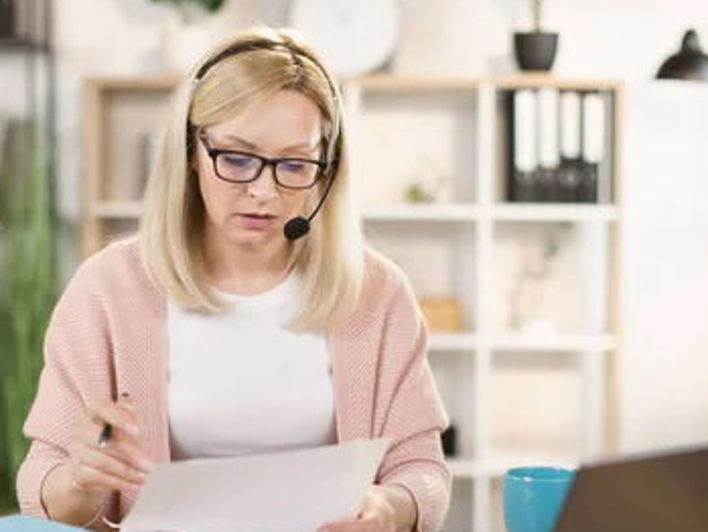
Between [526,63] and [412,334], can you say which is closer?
[412,334]

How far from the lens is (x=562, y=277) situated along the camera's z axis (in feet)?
14.3

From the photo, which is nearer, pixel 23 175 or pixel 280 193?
pixel 280 193

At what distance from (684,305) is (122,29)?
2044 mm

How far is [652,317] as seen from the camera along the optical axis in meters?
4.34

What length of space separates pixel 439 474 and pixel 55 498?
0.49m

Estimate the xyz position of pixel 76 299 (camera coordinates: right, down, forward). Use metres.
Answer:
(-0.38, 0.05, 1.81)

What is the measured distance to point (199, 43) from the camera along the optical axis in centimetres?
414

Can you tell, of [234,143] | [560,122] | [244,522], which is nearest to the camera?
[244,522]

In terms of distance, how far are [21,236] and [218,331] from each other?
7.64 feet

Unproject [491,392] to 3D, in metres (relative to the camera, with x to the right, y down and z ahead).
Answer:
(0.46, 0.42, 4.39)

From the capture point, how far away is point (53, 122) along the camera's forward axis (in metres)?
4.35

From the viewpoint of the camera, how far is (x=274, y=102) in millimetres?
1724

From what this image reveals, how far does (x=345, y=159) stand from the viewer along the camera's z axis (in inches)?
73.5

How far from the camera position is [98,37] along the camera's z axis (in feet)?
14.3

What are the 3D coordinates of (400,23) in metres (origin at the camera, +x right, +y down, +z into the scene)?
(0.15, -0.77, 4.22)

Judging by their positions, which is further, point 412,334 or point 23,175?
point 23,175

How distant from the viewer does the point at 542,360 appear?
437cm

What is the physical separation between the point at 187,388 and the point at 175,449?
0.09 m

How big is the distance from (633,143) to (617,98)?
33 centimetres

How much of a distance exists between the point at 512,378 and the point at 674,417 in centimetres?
54

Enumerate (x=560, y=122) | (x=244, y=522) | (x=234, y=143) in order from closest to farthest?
(x=244, y=522) < (x=234, y=143) < (x=560, y=122)

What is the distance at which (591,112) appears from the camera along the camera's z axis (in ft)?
13.2
